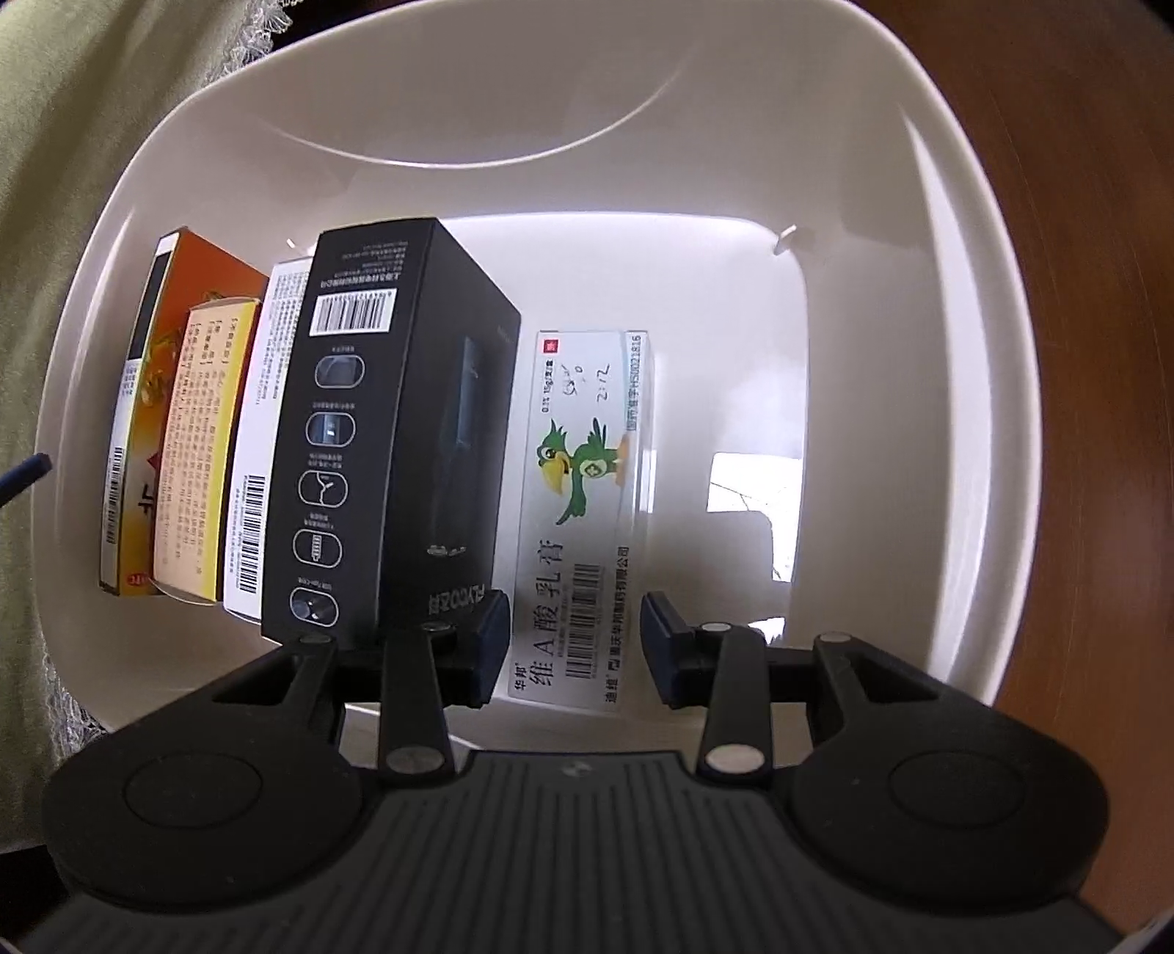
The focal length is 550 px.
The tall black box at [381, 528] would fall on which page of a book spread, right or left, if the image is printed as-is?
left
To slide the tall black box at [381, 528] toward the centre of the photo, which side of it should I push, right or left?
left
